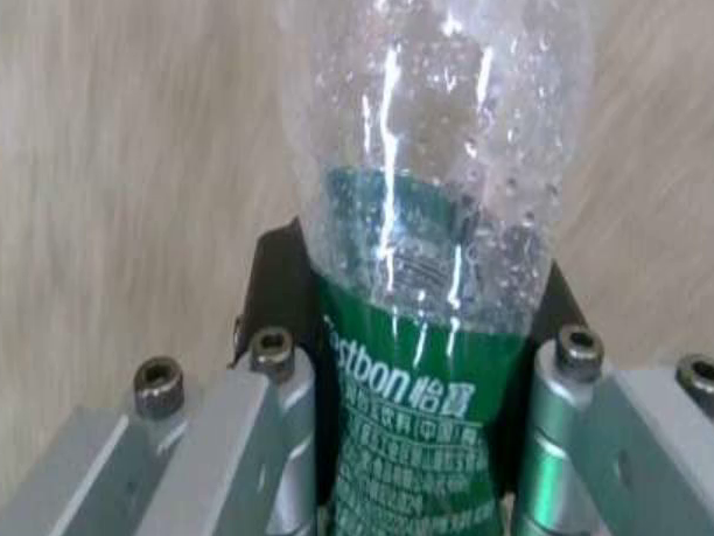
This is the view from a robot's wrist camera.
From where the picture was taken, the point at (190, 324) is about 0.27 m away.
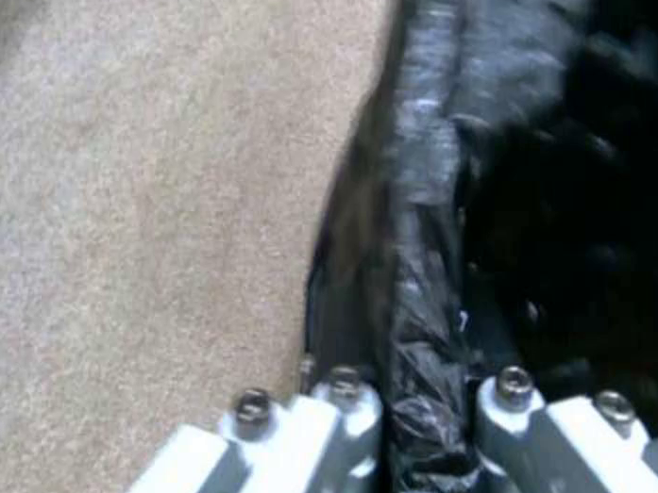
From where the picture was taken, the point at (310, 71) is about 0.43 m away.
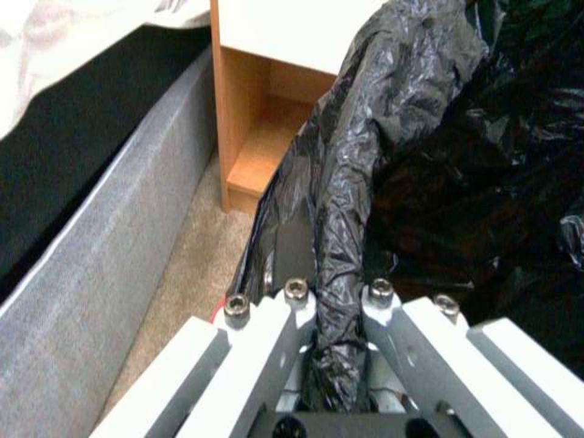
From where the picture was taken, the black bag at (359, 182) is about 0.11 m away.
